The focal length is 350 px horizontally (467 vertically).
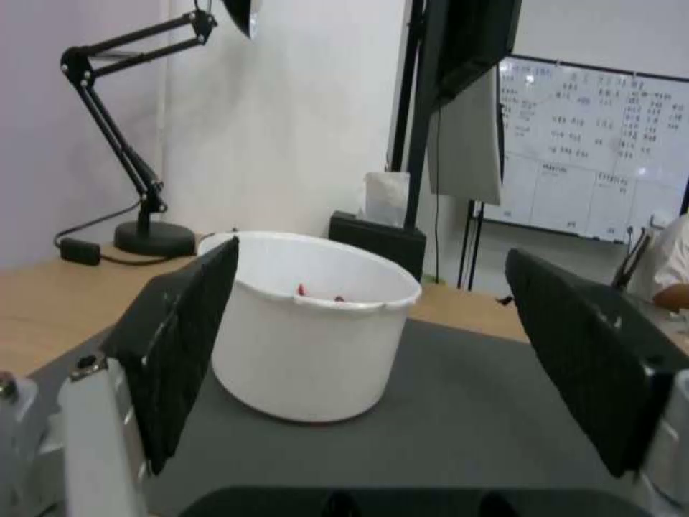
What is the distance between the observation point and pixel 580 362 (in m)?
0.093

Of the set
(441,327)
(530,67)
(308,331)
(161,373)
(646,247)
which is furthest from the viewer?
(530,67)

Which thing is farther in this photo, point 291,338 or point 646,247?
point 646,247

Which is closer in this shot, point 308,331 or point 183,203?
point 308,331

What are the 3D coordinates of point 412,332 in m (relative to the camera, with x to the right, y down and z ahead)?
(0.103, 0.084, 0.533)

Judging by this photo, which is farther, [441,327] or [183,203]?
[183,203]

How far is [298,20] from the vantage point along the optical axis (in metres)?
0.791

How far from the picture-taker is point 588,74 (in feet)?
8.507

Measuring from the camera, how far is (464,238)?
2.712 m

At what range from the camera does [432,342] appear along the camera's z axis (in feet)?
1.686

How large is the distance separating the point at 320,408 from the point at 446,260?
109.35 inches

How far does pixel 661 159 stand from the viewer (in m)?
2.665

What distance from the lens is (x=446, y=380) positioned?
0.423 metres

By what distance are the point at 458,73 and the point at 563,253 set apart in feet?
8.437

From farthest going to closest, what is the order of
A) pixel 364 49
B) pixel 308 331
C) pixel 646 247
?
pixel 646 247 > pixel 364 49 > pixel 308 331

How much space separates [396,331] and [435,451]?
0.086 metres

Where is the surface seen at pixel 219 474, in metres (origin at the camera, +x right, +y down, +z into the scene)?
(-0.089, 0.116, 0.247)

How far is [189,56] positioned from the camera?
31.95 inches

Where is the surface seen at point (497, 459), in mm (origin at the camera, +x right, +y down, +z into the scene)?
(138, 137, 314)

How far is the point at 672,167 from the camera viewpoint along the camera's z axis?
2.671m

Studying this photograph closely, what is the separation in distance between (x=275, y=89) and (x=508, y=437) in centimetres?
71.4

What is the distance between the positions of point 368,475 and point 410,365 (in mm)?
183

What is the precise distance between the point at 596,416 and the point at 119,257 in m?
0.689
